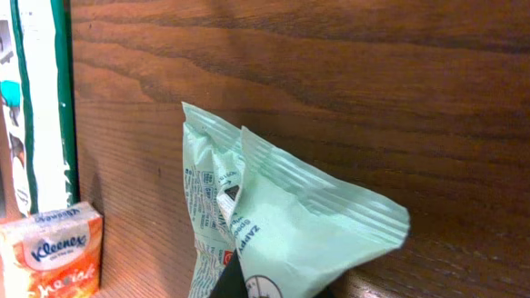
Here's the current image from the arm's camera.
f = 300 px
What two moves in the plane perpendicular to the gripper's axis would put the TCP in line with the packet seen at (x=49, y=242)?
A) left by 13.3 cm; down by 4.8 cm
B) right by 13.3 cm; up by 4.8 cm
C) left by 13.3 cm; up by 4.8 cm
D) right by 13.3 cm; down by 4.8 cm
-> A
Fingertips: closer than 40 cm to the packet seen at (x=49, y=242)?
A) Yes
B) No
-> A
